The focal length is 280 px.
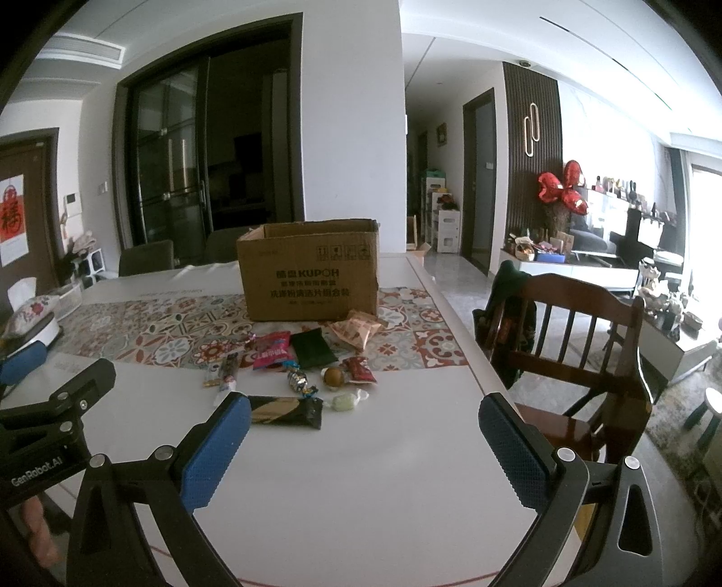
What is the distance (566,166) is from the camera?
1.926 metres

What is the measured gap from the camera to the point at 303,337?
0.407 meters

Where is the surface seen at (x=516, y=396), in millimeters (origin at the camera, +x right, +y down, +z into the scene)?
(784, 441, 1242)

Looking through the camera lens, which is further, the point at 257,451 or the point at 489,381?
the point at 489,381

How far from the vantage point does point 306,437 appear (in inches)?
10.01

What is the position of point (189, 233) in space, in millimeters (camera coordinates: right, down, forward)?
(-1241, -546, 1632)

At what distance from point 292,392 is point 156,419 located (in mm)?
184

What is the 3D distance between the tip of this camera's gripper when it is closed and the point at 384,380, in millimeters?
211

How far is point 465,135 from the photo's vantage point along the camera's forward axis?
2838mm

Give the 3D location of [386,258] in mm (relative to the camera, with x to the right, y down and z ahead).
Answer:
(61, -153, 811)

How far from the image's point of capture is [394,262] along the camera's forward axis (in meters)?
0.777

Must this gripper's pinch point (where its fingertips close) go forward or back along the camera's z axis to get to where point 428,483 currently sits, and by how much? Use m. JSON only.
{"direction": "forward", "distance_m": 0.075}

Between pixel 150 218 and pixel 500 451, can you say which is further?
pixel 150 218

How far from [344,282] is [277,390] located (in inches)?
7.83

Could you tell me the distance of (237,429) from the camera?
89 mm

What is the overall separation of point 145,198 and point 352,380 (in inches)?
86.56

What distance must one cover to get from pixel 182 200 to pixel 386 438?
2.017 meters

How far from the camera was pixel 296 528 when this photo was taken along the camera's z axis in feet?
0.544

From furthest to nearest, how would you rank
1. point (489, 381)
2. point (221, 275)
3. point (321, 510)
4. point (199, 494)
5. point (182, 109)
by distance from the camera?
point (182, 109)
point (221, 275)
point (489, 381)
point (321, 510)
point (199, 494)

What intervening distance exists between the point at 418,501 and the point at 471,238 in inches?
142.55

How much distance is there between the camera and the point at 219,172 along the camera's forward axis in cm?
149.3

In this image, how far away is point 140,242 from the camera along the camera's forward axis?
158.7cm

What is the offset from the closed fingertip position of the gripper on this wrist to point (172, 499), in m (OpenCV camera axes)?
(-0.048, 0.009, -0.086)

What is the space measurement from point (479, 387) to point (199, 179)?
1943 millimetres

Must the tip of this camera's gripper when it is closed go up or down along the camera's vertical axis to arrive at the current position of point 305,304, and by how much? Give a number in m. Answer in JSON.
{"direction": "up", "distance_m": 0.047}

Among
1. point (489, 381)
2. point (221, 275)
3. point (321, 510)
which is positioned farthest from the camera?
point (221, 275)

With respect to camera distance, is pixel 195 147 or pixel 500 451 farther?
pixel 195 147
